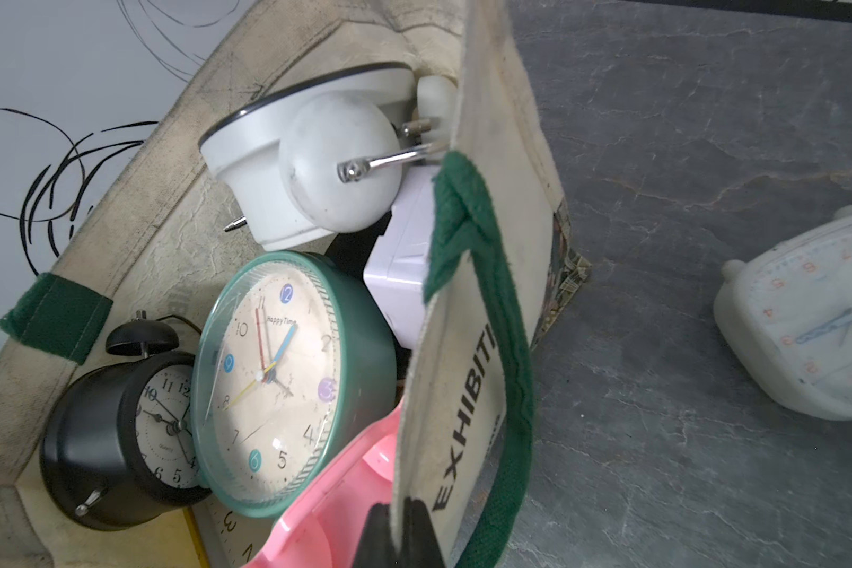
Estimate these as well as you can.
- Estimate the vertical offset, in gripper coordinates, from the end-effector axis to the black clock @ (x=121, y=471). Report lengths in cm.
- In the tool frame, the vertical correction needed to align with the black clock @ (x=121, y=471) is 5.1 cm down.
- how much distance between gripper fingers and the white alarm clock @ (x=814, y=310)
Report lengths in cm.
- The separation between the fingertips and the white alarm clock @ (x=814, y=310) measures 25.4 cm.
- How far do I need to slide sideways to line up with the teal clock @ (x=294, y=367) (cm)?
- Compared with the fingertips, the teal clock @ (x=294, y=367) sits off to the side by 4.9 cm to the left.
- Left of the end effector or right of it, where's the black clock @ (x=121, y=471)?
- Relative to the end effector, the black clock @ (x=121, y=471) falls on the left.
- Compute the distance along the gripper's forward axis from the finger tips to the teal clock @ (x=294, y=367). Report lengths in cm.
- Moving straight along its axis, the tool tip reaches the level of the teal clock @ (x=294, y=367) after 7.9 cm.
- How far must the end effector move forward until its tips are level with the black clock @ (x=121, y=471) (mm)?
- Depth-wise, along the approach, the black clock @ (x=121, y=471) lies in front of the fingers by 58 mm.
